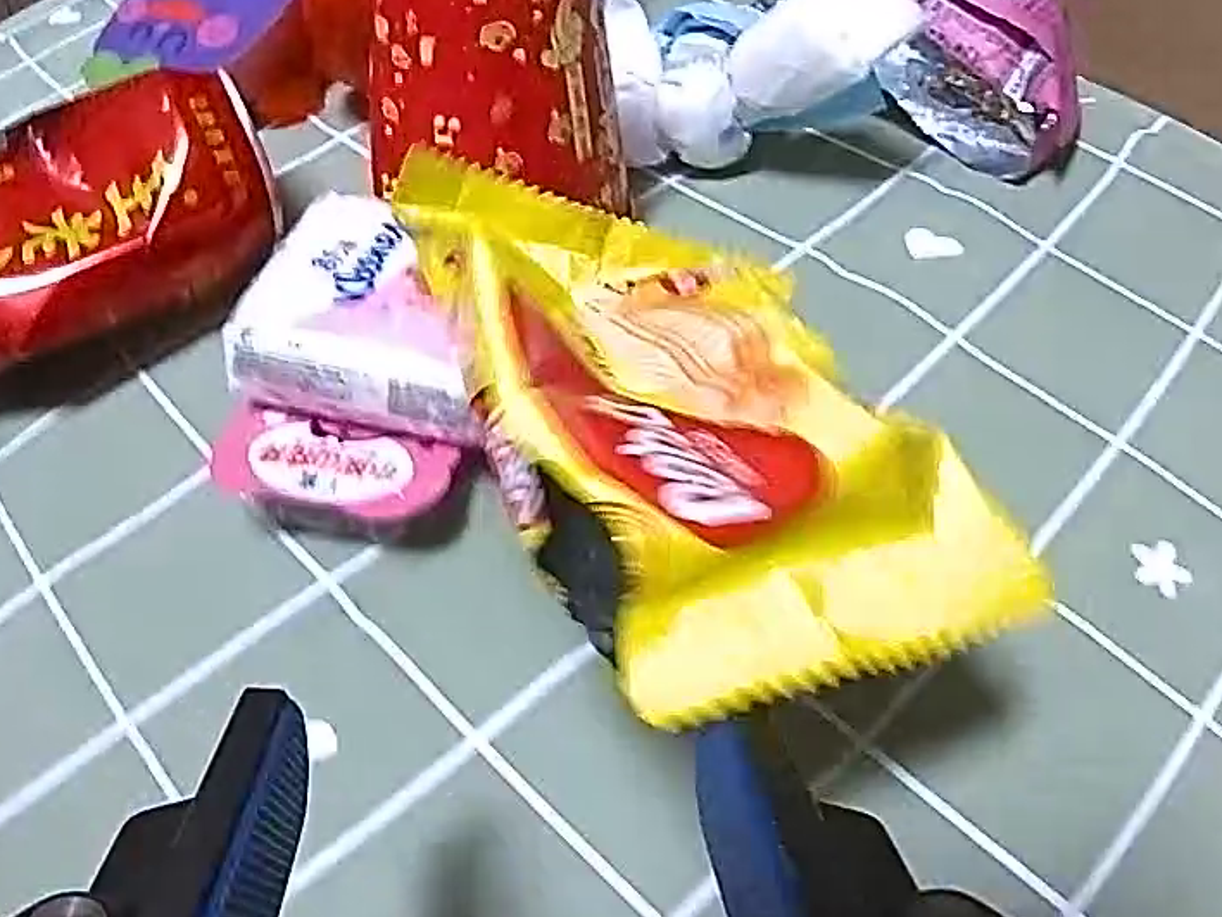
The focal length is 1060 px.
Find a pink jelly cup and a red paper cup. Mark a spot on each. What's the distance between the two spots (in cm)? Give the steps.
Pink jelly cup: at (327, 467), depth ≈ 21.1 cm
Red paper cup: at (491, 47), depth ≈ 22.2 cm
Difference in the image plane ≈ 9.7 cm
Depth difference = 22.2 − 21.1 = 1.1 cm
Distance = √(difference in the image plane² + depth difference²) = √(9.7² + 1.1²) = 9.8 cm
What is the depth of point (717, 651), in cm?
12.8
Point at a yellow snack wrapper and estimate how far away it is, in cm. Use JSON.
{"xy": [708, 467], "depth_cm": 13.9}
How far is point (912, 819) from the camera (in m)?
0.163
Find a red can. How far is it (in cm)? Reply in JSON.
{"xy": [71, 240], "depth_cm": 23.9}
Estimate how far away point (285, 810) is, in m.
0.103
